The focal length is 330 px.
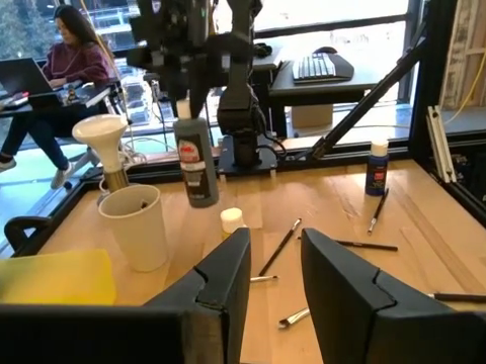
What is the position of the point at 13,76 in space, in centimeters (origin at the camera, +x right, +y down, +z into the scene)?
(-149.1, -68.8, 212.0)

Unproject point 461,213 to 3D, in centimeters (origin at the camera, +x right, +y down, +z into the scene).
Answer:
(35.2, 5.0, 52.1)

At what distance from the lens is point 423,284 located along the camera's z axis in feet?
1.33

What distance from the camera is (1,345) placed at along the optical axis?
3.6cm

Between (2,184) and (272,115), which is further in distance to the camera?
(2,184)

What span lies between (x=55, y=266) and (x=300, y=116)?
2557mm

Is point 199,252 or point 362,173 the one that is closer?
point 199,252

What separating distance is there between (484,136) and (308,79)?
536mm

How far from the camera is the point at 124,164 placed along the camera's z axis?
0.77 m

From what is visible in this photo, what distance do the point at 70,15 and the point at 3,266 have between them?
2.49 m

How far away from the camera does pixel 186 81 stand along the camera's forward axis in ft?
1.37

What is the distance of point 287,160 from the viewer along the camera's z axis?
0.71 meters

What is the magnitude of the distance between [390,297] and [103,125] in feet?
1.96

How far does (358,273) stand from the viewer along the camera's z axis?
7.2cm

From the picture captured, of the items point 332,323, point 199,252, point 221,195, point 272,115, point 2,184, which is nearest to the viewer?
point 332,323

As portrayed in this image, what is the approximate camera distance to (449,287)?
1.299 feet

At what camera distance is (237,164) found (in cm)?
71.0
